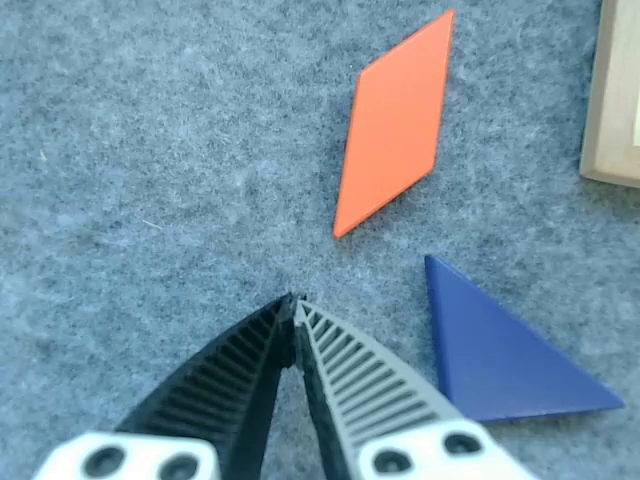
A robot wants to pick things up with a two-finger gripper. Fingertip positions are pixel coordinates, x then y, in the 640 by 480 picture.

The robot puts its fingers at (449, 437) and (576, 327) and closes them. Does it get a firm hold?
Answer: Yes

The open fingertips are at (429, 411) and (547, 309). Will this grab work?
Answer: Yes

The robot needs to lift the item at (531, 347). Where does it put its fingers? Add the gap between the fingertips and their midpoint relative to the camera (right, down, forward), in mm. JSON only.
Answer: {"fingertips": [[433, 436], [545, 292]], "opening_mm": 51, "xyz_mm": [47, 34, 126]}

